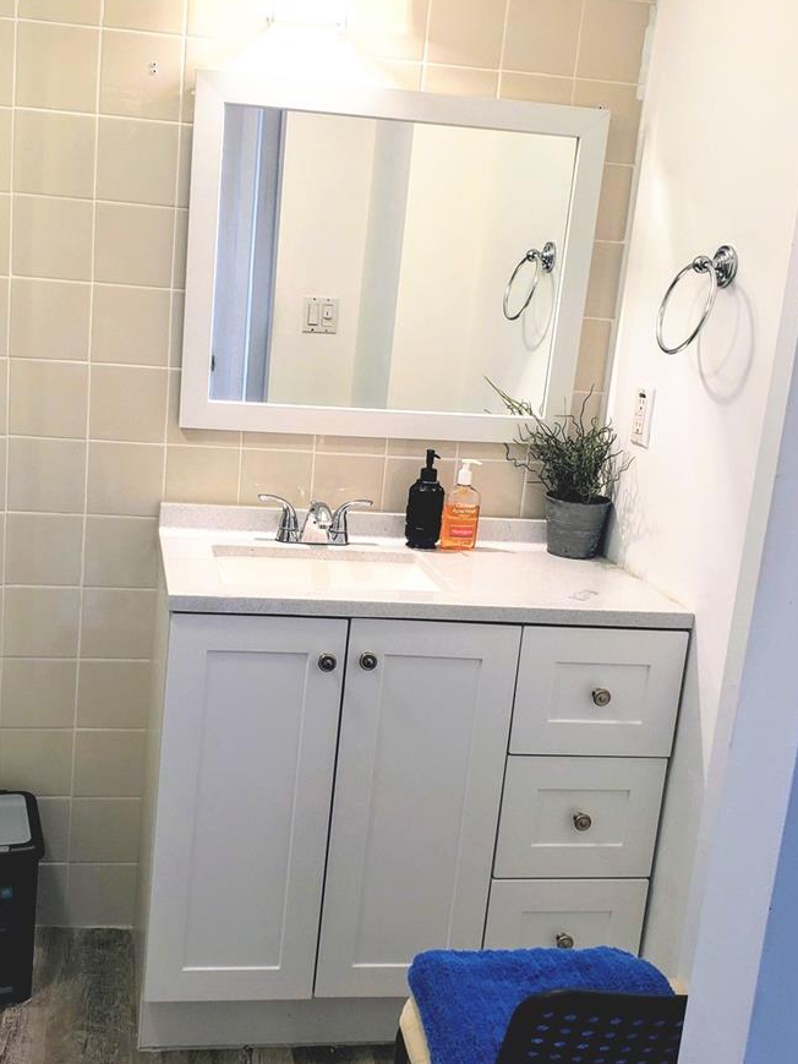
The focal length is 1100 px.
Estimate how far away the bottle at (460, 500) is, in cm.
223.4
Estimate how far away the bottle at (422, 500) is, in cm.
224.1
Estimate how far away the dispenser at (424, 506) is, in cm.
224.1
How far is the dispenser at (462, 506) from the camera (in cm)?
223.4
